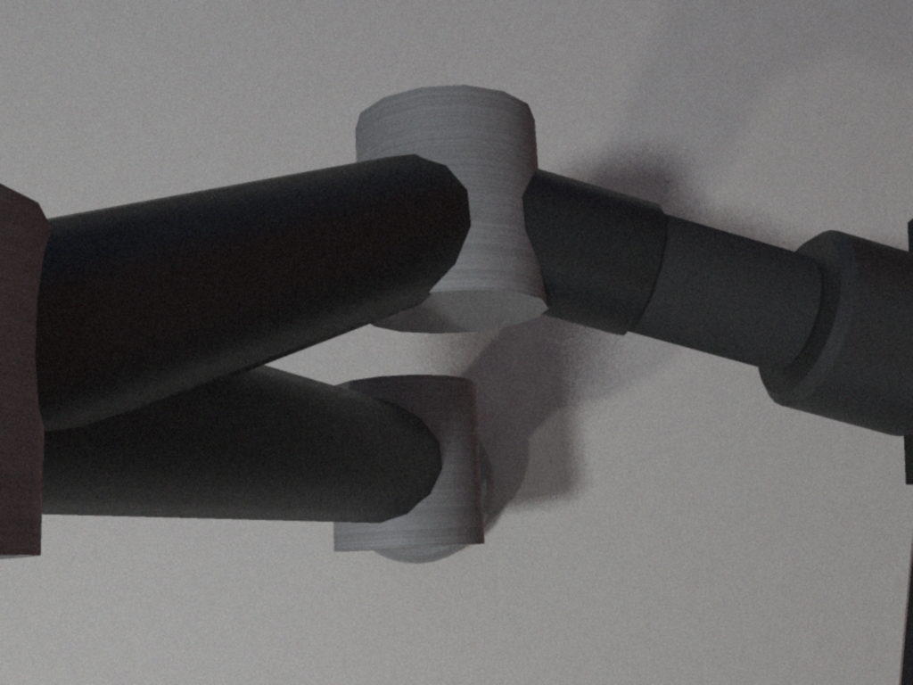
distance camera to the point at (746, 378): 60 cm.
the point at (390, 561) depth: 58 cm.
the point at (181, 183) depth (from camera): 62 cm.
